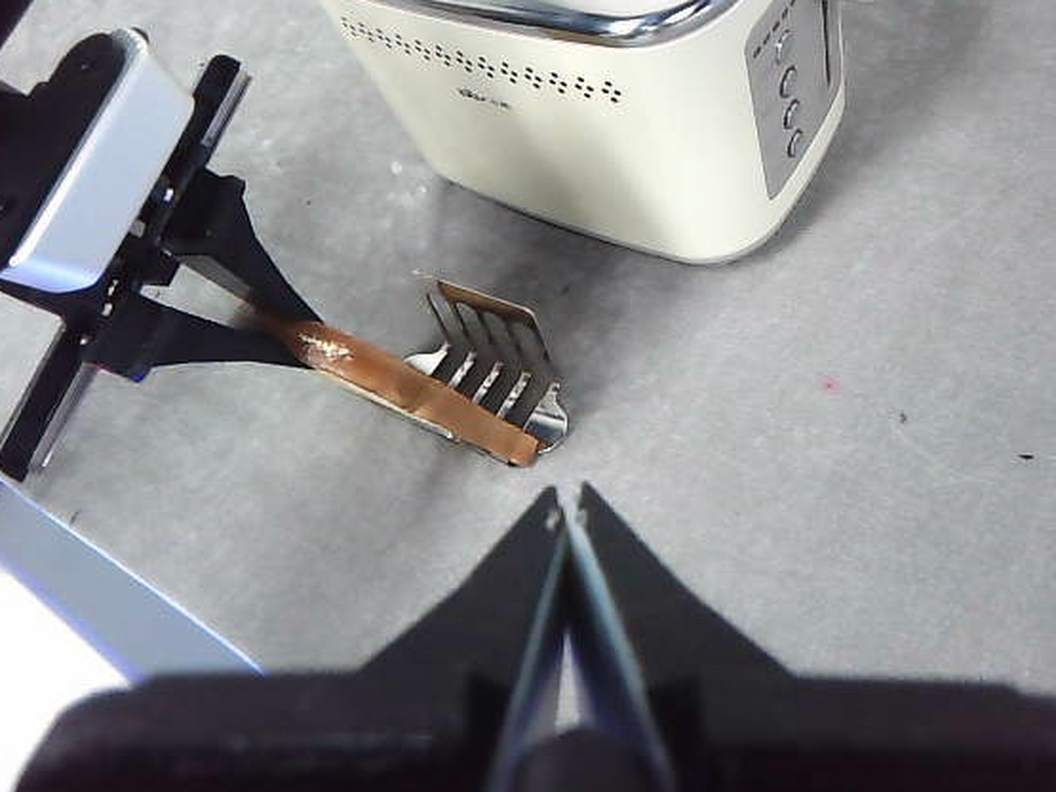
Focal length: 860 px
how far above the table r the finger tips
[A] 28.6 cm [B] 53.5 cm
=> [A]
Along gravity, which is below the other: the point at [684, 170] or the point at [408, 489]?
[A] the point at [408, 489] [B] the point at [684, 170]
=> [A]
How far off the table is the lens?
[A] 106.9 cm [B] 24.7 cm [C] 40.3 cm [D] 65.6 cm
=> [C]
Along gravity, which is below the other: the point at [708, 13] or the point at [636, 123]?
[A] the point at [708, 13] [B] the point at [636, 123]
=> [B]
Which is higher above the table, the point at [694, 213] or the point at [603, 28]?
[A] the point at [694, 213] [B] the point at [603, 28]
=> [B]
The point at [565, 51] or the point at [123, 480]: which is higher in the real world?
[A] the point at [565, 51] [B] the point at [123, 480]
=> [A]
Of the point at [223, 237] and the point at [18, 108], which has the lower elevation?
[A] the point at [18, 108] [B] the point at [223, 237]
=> [B]
